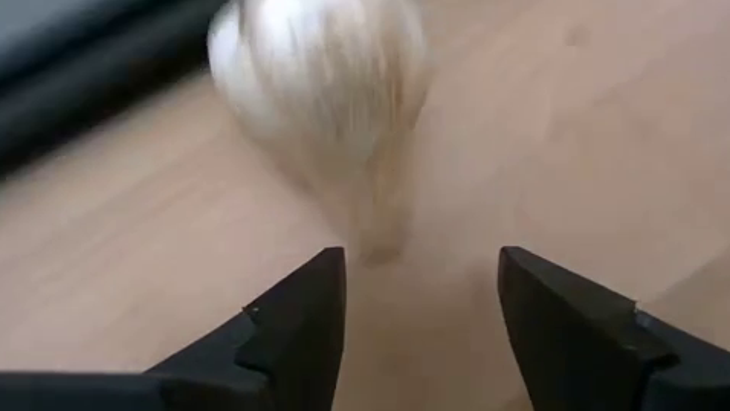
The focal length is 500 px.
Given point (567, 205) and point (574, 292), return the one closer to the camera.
point (574, 292)
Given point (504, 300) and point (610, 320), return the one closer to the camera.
point (610, 320)
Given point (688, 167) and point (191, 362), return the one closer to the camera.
point (191, 362)
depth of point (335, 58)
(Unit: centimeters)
8.5
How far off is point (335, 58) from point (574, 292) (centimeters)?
5.6
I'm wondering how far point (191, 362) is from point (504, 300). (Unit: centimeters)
6.4
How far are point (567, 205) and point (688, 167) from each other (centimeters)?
3.3
